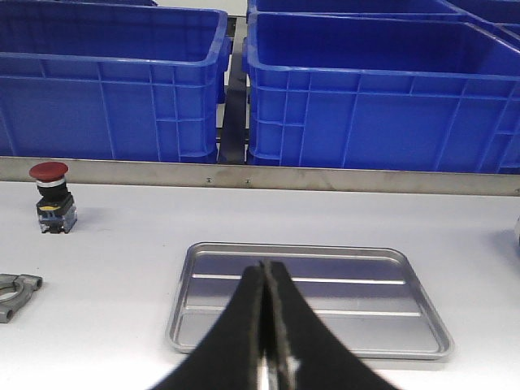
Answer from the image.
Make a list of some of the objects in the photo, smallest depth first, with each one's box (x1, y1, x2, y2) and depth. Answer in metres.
gray metal wrench: [0, 274, 43, 323]; 0.369 m
gray metal tray: [168, 243, 453, 360]; 0.384 m
black and red cylinder: [29, 162, 77, 233]; 0.448 m
blue plastic bin: [0, 1, 230, 162]; 0.513 m
blue plastic bin: [247, 13, 520, 173]; 0.523 m

